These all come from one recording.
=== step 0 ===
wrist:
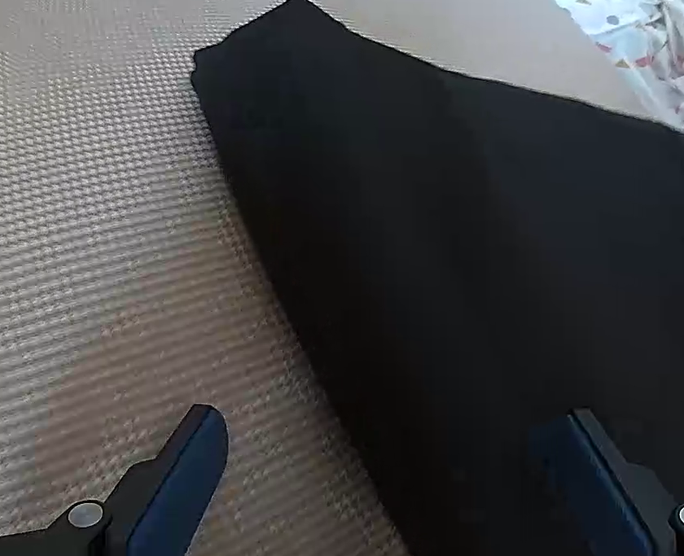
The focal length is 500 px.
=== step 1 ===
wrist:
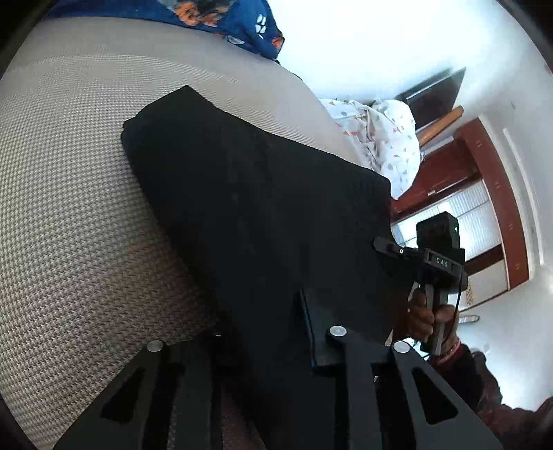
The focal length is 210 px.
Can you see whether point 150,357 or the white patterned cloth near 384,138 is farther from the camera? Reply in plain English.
As for point 150,357 and the white patterned cloth near 384,138, the farther away is the white patterned cloth near 384,138.
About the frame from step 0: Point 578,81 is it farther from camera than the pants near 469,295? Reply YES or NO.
YES.
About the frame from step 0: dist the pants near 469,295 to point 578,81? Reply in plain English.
Point 578,81 lies at a distance from the pants near 469,295 of about 16.0 in.
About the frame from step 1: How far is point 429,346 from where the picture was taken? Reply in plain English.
By my estimate, point 429,346 is 8.3 in from the camera.
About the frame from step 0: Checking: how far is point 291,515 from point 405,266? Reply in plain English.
Measured point to point, point 291,515 and point 405,266 are 3.0 in apart.
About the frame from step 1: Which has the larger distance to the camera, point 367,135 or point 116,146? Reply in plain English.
When point 367,135 and point 116,146 are compared by camera distance, the farther is point 367,135.
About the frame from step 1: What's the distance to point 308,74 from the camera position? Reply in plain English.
The camera sees point 308,74 at a depth of 25.5 in.
